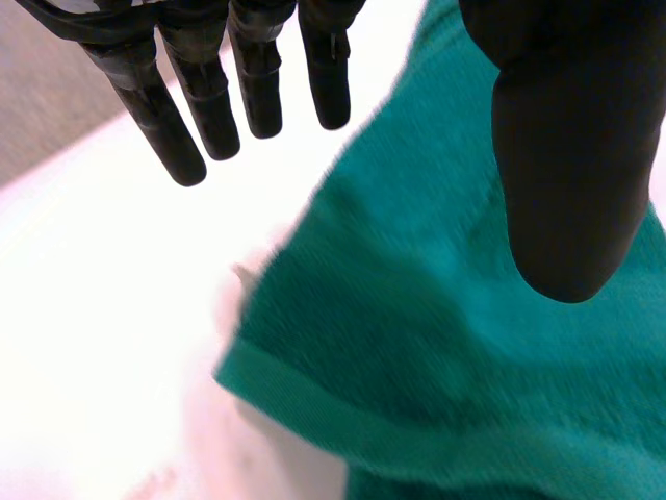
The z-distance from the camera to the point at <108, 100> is 0.586 m.
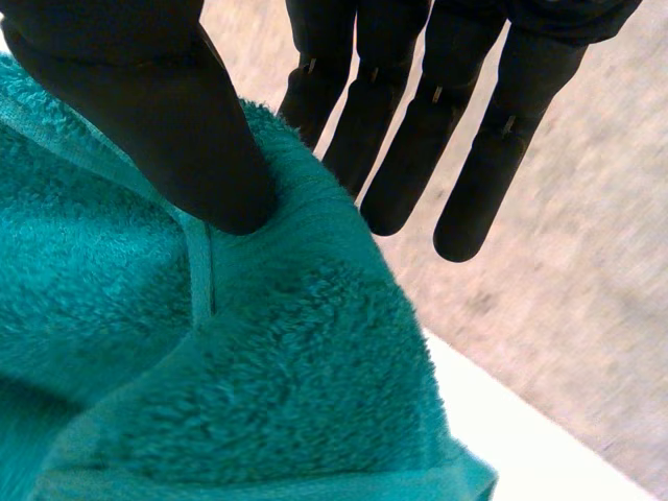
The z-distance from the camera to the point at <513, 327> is 0.471 m.
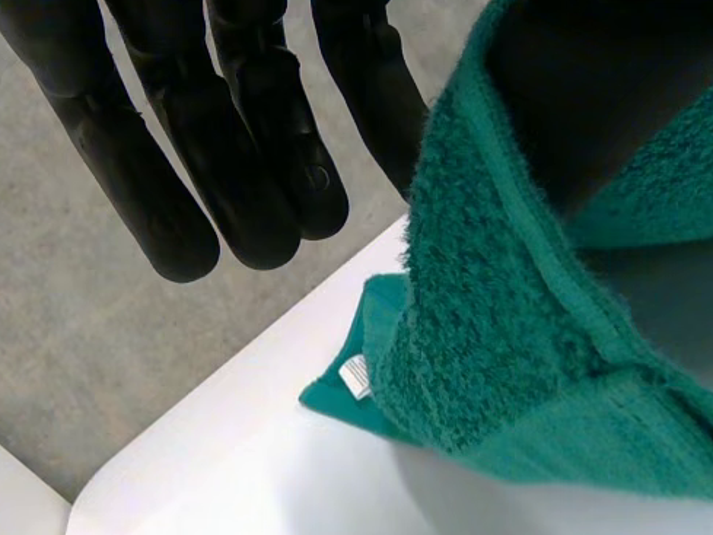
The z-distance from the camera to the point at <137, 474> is 0.512 m.
